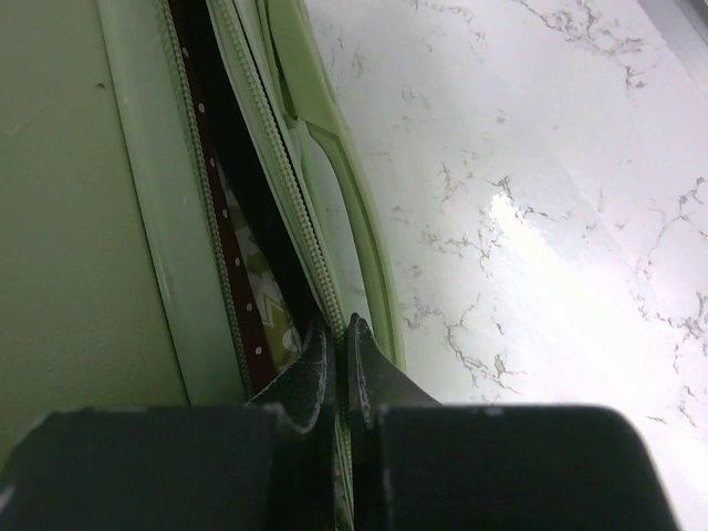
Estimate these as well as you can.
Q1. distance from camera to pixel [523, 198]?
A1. Around 214 mm.

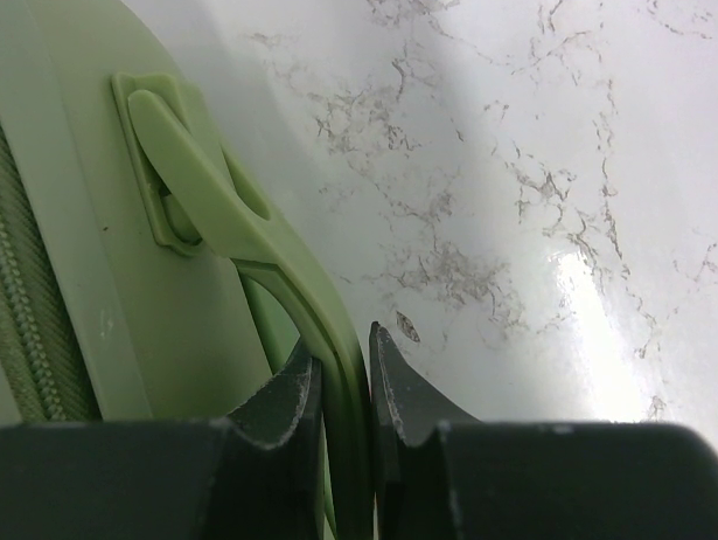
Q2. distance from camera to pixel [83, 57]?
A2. Around 103 mm.

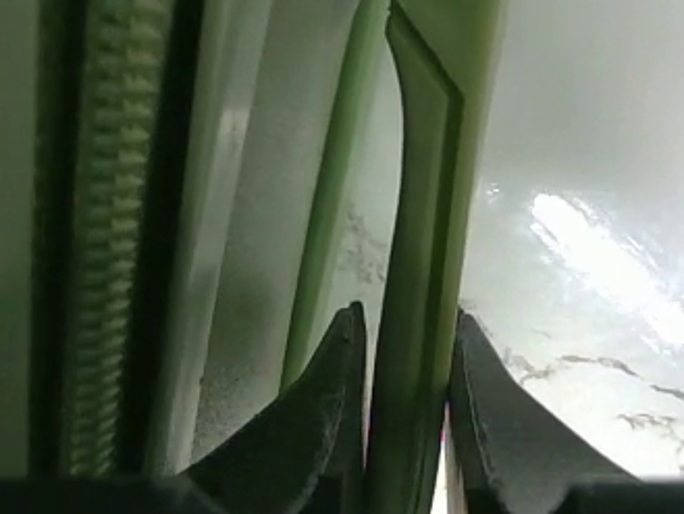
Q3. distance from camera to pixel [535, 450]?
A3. Around 83 mm.

